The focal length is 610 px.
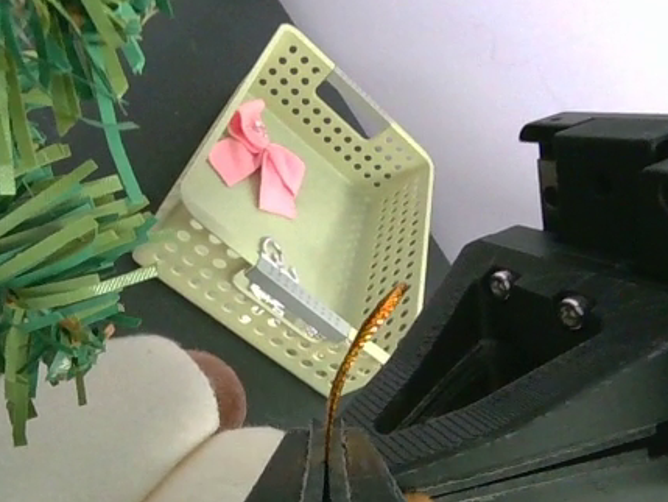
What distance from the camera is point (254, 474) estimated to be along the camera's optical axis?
0.363 ft

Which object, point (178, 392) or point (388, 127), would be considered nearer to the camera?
point (178, 392)

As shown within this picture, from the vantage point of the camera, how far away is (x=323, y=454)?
0.080m

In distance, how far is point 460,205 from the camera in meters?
0.782

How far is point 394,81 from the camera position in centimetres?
79.1

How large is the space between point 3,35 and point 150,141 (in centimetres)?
44.7

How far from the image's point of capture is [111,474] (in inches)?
4.38

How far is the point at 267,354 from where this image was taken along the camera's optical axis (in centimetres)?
45.6

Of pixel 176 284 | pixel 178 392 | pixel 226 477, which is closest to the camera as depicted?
pixel 226 477

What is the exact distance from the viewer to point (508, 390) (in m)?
0.118

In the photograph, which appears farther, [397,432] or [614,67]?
[614,67]

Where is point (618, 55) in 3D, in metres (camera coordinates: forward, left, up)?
(0.655, -0.305, 0.209)

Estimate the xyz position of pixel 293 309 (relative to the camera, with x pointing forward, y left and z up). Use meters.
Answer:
(0.402, 0.027, -0.038)

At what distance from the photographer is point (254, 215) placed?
0.528 metres

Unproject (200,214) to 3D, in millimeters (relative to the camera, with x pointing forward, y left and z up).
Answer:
(367, 81, 22)

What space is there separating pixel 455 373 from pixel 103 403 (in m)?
0.080

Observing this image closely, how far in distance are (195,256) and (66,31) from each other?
1.101ft

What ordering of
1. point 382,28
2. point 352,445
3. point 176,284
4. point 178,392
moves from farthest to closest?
1. point 382,28
2. point 176,284
3. point 178,392
4. point 352,445

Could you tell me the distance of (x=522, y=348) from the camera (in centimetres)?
14.7

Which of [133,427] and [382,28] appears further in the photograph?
[382,28]

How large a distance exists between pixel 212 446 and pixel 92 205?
0.179 ft

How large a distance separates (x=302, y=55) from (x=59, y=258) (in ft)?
1.757

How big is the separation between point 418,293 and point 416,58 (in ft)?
1.285
